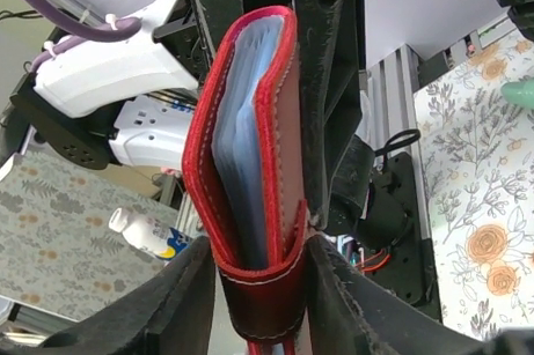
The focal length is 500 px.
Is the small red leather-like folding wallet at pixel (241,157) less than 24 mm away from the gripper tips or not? no
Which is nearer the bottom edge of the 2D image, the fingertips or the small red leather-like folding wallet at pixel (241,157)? the fingertips
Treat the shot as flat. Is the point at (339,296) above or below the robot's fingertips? below
